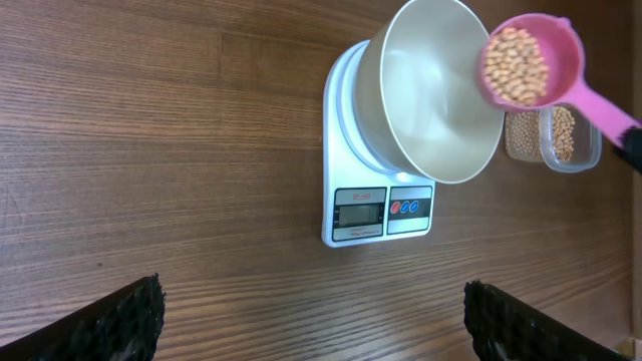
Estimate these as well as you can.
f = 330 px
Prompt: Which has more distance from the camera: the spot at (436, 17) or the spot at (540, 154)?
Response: Measured from the camera, the farther of the spot at (540, 154) and the spot at (436, 17) is the spot at (540, 154).

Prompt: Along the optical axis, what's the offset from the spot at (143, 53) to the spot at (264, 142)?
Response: The additional distance from the camera to the spot at (264, 142), beyond the spot at (143, 53), is 5.1 cm.

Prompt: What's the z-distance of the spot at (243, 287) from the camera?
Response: Along the camera's viewing axis, the spot at (243, 287) is 29.8 cm out.

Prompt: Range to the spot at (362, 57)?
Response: The distance between the lens and the spot at (362, 57) is 28.6 cm.

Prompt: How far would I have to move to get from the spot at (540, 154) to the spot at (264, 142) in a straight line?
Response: The distance separating the spot at (540, 154) and the spot at (264, 142) is roughly 38.6 cm.

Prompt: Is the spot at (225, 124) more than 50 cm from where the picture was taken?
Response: no

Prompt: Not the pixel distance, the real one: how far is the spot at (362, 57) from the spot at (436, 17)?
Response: A string stretched from the spot at (362, 57) to the spot at (436, 17) would measure 8.6 cm.

